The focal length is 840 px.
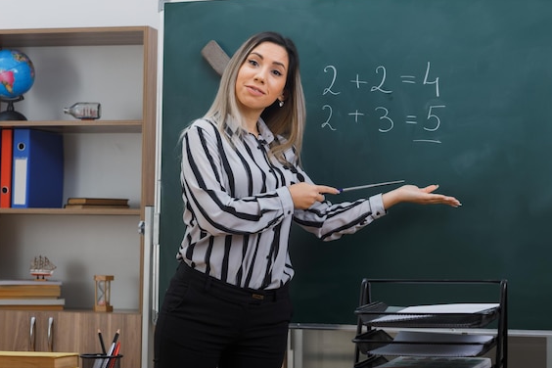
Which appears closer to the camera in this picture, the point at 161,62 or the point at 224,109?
the point at 224,109

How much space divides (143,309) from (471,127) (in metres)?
1.44

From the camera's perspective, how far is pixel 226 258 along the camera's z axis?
7.91 ft

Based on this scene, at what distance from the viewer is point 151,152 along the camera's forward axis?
10.9 feet

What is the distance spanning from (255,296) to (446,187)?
0.77 m

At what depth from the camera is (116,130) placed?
3571 mm

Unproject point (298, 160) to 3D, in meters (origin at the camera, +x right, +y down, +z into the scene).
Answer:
(0.07, -0.08, 2.69)

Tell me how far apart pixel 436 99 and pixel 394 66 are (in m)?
0.18

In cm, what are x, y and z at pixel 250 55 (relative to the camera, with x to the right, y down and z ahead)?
(-8, -40, 258)

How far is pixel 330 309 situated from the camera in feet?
9.28

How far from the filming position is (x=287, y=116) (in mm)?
2676

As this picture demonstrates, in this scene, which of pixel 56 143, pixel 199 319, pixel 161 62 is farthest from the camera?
pixel 56 143

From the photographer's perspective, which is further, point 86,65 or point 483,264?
point 86,65

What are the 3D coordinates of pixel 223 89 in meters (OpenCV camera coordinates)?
(-0.16, -0.29, 2.57)

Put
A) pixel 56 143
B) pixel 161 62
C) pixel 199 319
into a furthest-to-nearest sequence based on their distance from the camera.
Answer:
pixel 56 143 → pixel 161 62 → pixel 199 319

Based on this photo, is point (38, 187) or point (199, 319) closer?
point (199, 319)

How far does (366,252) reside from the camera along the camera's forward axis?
110 inches

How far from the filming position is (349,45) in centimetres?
287

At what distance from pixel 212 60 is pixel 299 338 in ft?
4.20

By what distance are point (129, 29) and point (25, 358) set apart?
80.3 inches

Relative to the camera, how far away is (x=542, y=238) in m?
2.68

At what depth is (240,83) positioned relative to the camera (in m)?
2.56

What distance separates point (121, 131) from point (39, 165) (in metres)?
0.37
